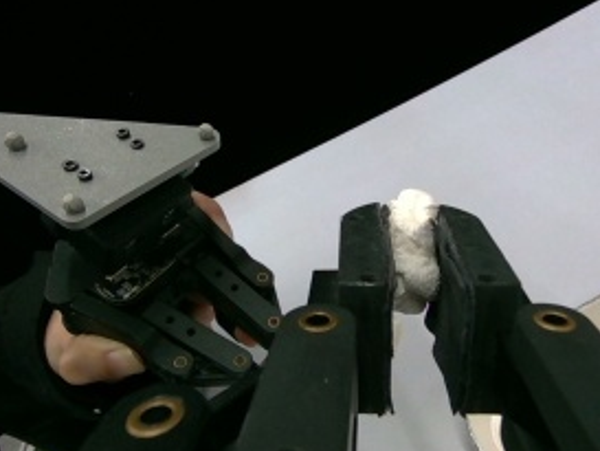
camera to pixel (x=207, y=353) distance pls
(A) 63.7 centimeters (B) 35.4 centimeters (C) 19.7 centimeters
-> (C) 19.7 centimeters
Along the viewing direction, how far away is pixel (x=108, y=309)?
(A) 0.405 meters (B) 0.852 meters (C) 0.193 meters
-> (C) 0.193 meters
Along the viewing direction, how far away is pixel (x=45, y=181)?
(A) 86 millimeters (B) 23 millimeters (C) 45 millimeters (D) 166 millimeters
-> (D) 166 millimeters
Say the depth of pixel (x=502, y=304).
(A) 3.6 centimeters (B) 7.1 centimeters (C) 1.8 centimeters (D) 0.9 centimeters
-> (B) 7.1 centimeters
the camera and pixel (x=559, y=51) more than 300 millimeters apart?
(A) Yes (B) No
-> (A) Yes
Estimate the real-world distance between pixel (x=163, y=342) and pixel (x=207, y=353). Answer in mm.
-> 17 millimeters
